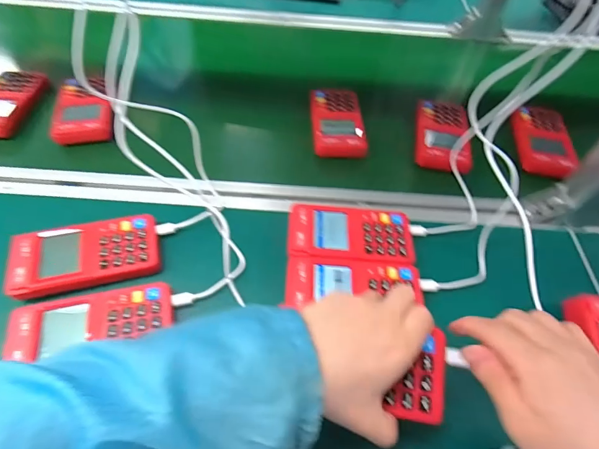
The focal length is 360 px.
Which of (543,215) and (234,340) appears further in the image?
(543,215)

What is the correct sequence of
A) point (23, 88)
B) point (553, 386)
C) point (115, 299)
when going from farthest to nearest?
point (23, 88) > point (115, 299) > point (553, 386)

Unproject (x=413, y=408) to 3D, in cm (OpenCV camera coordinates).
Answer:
(8.4, 13.6, 27.0)

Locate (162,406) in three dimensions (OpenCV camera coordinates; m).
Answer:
(-0.071, 0.094, 0.188)

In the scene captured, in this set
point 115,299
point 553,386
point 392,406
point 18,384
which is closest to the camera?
point 18,384

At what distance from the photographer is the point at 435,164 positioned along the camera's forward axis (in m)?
0.48

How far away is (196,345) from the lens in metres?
0.20

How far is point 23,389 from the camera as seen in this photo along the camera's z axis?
185 mm

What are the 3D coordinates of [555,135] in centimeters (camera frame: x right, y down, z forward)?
(37.4, -13.0, 53.2)

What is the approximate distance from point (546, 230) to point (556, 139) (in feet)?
0.50

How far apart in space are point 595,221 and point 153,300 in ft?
1.66

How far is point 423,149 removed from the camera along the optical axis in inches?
19.58

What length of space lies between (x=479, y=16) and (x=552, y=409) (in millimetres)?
715

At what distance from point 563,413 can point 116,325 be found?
0.34 metres

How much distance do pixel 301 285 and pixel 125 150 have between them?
0.20 metres

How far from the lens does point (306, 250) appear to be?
1.263 ft

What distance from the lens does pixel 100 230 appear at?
1.263ft

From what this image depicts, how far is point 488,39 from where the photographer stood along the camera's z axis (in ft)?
2.29

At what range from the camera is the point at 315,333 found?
9.33 inches

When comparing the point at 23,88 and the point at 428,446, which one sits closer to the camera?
the point at 428,446

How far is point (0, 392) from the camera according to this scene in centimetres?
18.5

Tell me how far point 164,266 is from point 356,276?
20.7 centimetres

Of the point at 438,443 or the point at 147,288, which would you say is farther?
the point at 147,288
